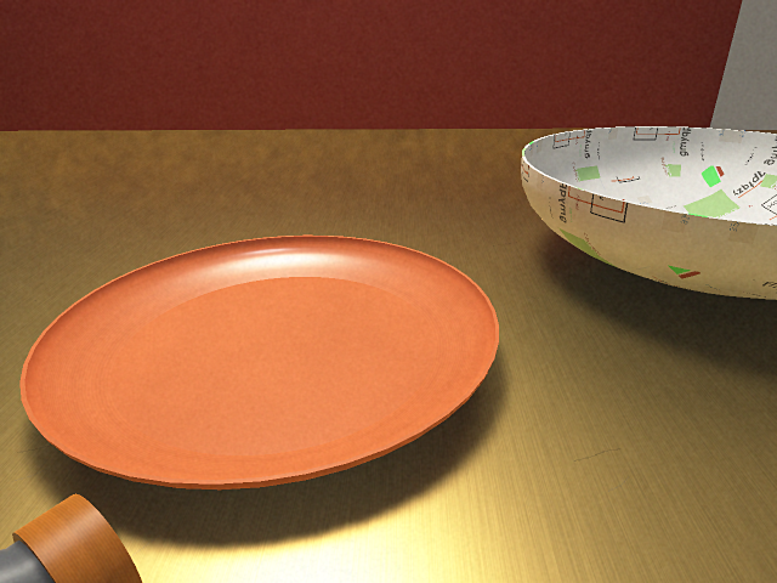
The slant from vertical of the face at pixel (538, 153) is 7 degrees.
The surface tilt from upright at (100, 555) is 45 degrees.
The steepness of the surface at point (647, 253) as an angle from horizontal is 63 degrees.
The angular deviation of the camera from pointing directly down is 63 degrees.
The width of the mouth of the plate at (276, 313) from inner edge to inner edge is 0.20 m.
